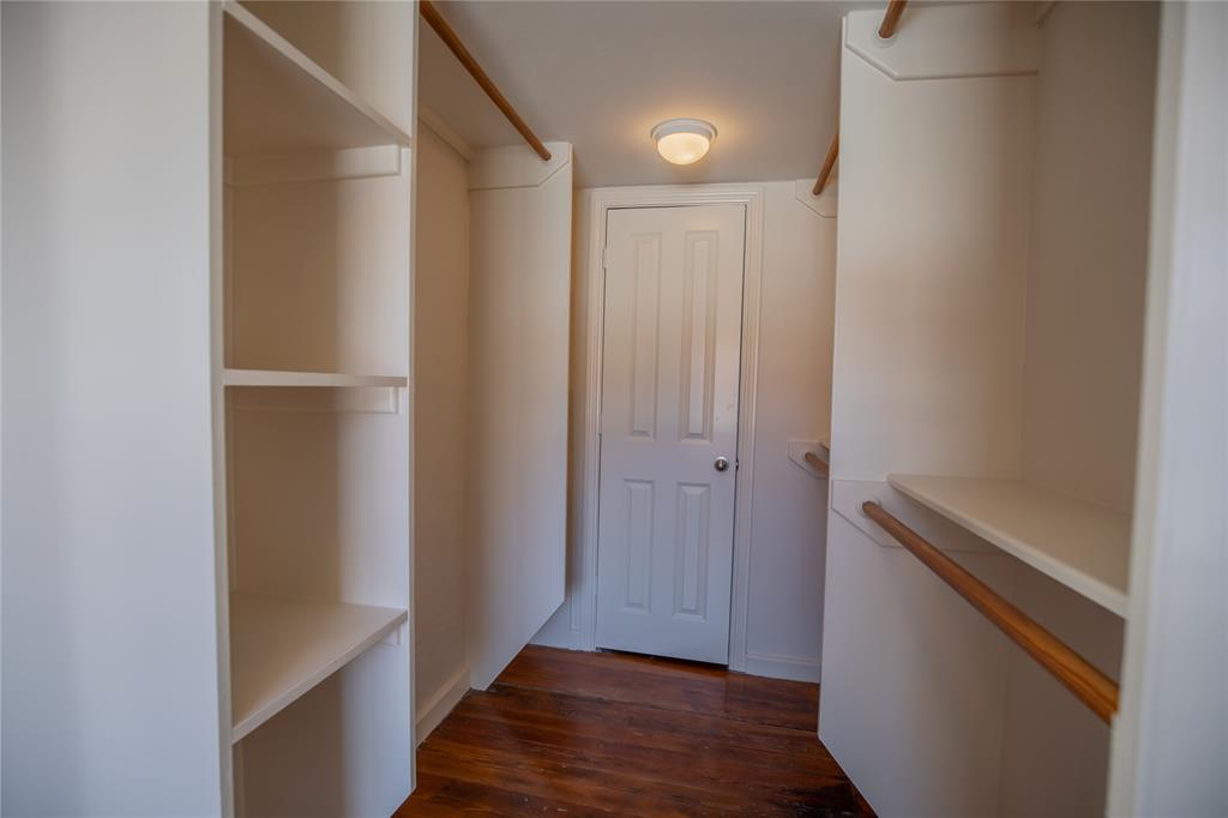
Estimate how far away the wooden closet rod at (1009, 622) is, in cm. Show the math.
Edges: (872, 501), (1117, 712)
Physical size ≈ 40.9 cm
Apparent size = √((1117 − 872)² + (712 − 501)²) = 323 px
Focal length ≈ 490 px
Distance = focal length × physical size ÷ apparent size = 490 × 40.9 ÷ 323 = 62.0 cm
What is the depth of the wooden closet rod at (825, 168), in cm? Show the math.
Edges: (838, 134), (813, 195)
Physical size ≈ 23.3 cm
Apparent size = √((838 − 813)² + (195 − 134)²) = 66 px
Distance = focal length × physical size ÷ apparent size = 490 × 23.3 ÷ 66 = 173.0 cm
